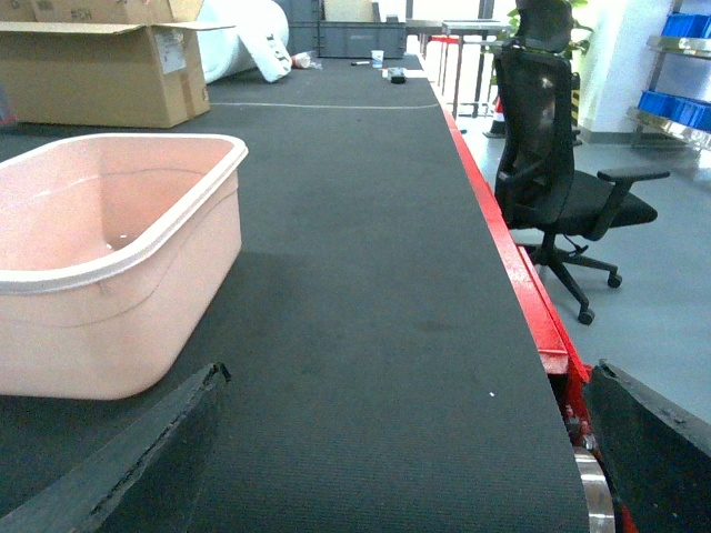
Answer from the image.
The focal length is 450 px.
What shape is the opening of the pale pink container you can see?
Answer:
It is a rectangle with rounded corners.
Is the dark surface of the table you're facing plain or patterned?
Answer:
It is mostly plain, with a few small light specks and faint marks.
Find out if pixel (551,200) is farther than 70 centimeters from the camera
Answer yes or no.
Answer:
Yes
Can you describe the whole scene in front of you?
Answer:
I'm looking along a long, dark-topped table with a red edge in a bright indoor workspace. A pale pink container sits on the left, with cardboard boxes and a large white roll farther back. To the right of the table there is a black office chair on a grey floor, and shelves holding blue bins.
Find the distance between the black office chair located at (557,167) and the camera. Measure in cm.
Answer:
153.4 centimeters
